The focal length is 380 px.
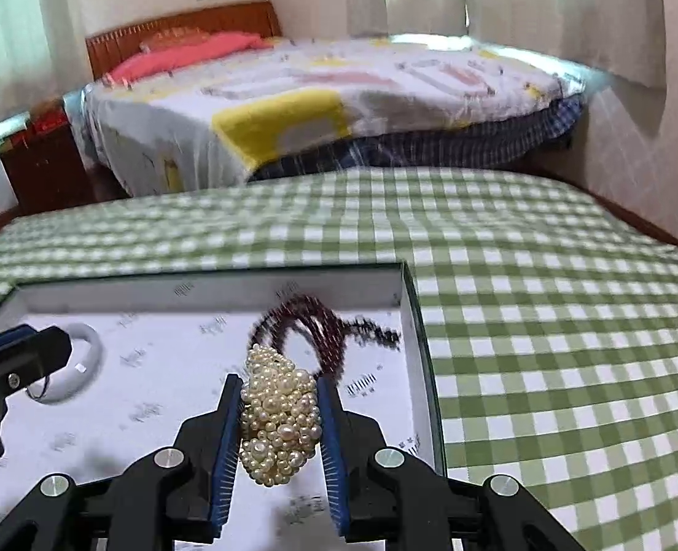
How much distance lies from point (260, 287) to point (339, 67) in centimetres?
79.7

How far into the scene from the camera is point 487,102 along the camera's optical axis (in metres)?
0.831

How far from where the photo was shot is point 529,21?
1.109 m

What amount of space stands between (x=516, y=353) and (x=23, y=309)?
0.399 m

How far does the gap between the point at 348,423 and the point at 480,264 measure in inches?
8.72

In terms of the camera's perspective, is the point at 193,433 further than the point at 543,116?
No

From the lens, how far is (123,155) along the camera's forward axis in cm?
103.9

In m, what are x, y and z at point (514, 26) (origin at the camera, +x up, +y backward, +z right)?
(1.007, -1.182, 0.759)

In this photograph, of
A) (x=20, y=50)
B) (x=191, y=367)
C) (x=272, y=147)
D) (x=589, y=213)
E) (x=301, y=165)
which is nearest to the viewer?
(x=191, y=367)

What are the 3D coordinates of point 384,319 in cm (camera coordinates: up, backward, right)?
(-2.8, -24.2, 2.9)

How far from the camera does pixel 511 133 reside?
940 mm

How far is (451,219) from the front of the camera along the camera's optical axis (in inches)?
14.41

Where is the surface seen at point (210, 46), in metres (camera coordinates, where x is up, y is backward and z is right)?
(1.316, -1.777, -0.670)

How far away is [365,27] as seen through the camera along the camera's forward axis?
1765 millimetres

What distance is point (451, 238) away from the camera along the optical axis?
305 mm

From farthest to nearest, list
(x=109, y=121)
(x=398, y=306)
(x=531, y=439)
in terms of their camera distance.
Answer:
(x=109, y=121)
(x=398, y=306)
(x=531, y=439)

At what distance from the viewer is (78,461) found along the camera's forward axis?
0.158 meters

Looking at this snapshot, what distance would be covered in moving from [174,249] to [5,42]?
239.3 cm

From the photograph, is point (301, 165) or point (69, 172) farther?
point (69, 172)

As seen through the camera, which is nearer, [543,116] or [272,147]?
[272,147]

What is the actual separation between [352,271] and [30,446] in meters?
0.239

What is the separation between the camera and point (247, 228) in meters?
0.329

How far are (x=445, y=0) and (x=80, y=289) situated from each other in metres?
1.805
